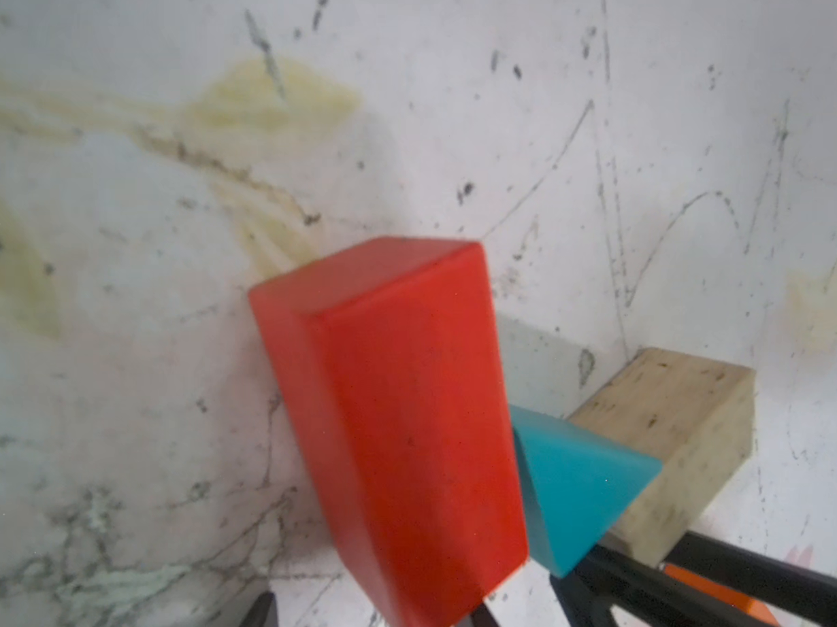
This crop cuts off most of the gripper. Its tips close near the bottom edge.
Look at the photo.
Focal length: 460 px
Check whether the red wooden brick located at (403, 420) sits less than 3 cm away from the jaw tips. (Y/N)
N
